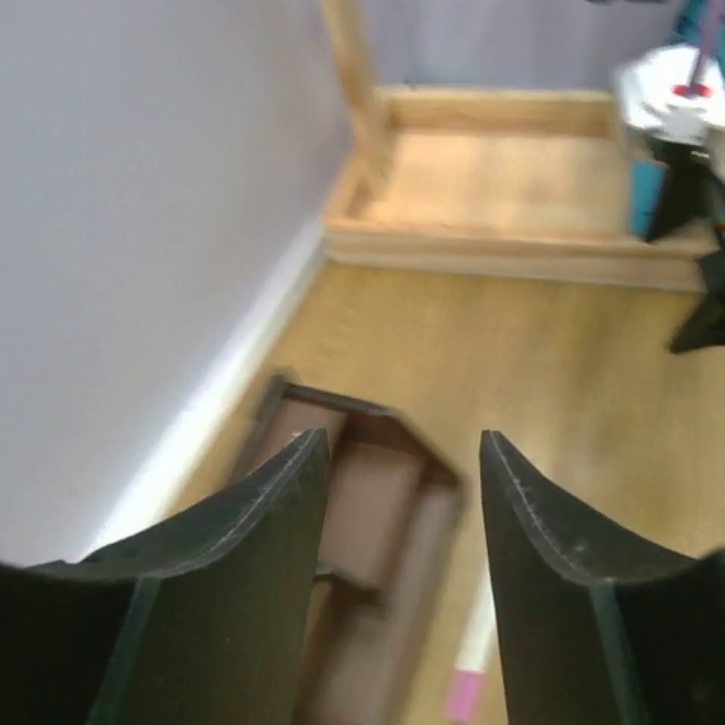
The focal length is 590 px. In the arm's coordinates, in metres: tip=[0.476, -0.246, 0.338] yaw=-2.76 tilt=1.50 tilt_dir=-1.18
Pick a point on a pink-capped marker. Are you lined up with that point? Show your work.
Pink-capped marker: pixel (479, 633)
Spot straight below the gripper: (479, 662)
Gap right in the picture ~ 0.001 m
Gap up in the picture ~ 0.019 m
Picture right, in the arm's axes = (cos(yaw), sin(yaw)) = (cos(-2.76), sin(-2.76)) = (-0.928, -0.372)
Picture up, in the arm's axes = (-sin(yaw), cos(yaw)) = (0.372, -0.928)
Move = gap right * picture right + gap up * picture up = 0.001 * (-0.928, -0.372) + 0.019 * (0.372, -0.928) = (0.006, -0.018) m
New position = tip + move = (0.476, -0.246) + (0.006, -0.018) = (0.482, -0.264) m
Length of the move = sqrt(0.006**2 + (-0.018)**2) = 0.019 m
Lined up (within 0.02 m)? 0.019 < 0.02, so yes
